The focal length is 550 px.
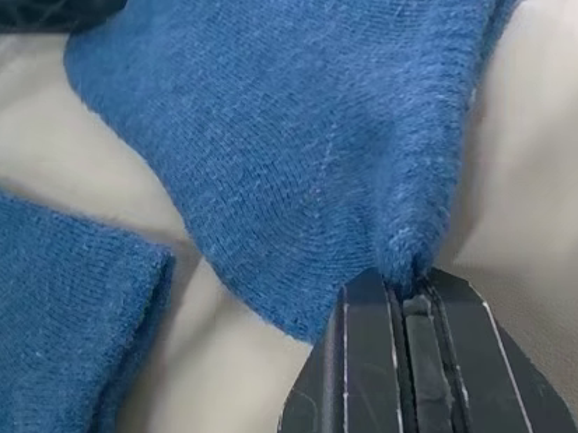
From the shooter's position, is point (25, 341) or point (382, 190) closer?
point (382, 190)

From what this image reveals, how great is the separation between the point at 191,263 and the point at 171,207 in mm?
19

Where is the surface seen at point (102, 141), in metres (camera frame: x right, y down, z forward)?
(-0.057, -0.023, 0.177)

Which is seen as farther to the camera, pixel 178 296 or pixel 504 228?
pixel 178 296

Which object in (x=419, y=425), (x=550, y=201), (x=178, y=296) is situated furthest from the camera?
(x=178, y=296)

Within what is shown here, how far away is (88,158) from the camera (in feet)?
0.581

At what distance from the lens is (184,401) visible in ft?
0.393

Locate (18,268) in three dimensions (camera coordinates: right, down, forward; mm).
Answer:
(-70, 14, 150)

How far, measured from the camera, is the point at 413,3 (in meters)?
0.112

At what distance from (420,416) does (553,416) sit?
1.5cm

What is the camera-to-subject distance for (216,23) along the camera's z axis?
14.7 centimetres

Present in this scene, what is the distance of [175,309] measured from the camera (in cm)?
12.7

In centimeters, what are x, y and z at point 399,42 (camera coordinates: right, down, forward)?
(2.2, -3.5, 11.0)

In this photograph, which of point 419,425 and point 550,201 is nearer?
point 419,425

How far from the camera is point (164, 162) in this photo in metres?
0.137

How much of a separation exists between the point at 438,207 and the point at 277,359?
47 millimetres

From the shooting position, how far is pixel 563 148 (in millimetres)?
96

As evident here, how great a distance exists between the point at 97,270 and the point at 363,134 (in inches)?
2.82

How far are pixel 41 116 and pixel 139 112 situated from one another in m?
0.069

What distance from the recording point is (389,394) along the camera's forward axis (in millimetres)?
60

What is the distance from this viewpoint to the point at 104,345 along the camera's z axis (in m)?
0.122

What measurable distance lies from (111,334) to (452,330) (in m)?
0.081

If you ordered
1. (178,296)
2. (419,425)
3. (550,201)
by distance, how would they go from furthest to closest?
(178,296) → (550,201) → (419,425)
